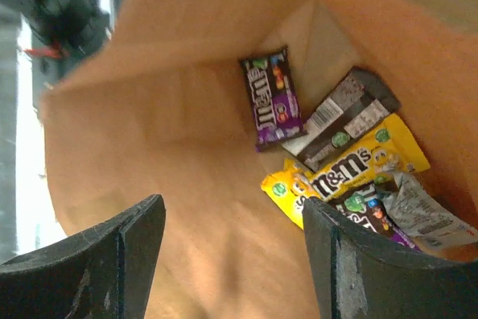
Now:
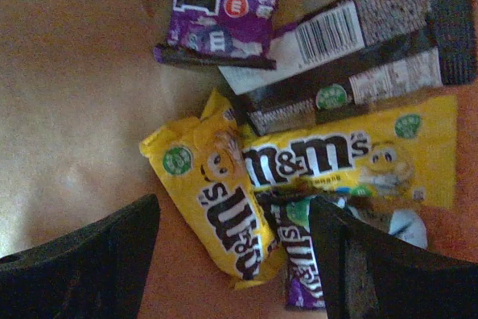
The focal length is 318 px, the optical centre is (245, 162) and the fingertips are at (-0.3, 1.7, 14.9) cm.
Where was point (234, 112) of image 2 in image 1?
[298, 164]
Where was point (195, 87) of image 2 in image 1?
[276, 159]
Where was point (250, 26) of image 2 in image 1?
[291, 122]
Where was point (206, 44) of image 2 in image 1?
[275, 136]
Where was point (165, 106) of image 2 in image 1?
[265, 171]
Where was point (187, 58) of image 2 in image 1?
[269, 145]
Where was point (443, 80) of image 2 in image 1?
[388, 110]
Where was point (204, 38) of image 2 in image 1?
[274, 134]
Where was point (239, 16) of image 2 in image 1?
[285, 120]
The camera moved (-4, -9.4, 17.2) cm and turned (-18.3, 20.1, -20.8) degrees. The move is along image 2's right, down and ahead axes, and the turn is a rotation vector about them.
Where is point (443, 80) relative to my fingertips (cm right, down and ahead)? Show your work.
Match in image 1: (388, 110)
Lens distortion: small
Corrected for the turn = (388, 110) rotated by (18.3, -20.1, 20.8) degrees = (302, 45)
Shift in x = 302 - 443 = -141 px
Pixels from centre = 302 - 245 = 57 px
Depth = (focal length * move right - pixels from centre * move ahead) / shift = (318 * (-4) - 57 * 17.2) / (-141) = (-1272 - 980.4) / (-141) = -2252.4 / (-141) = 16.0 cm
Right of the camera: about 10.1 cm
Down from the camera: about -4.2 cm
From the fingertips = (right, down, depth) - fingertips = (10.1, -4.2, 16.0) - (-0.3, 1.7, 14.9) = (10.4, -5.9, 1.1) cm
Between the fingers? no
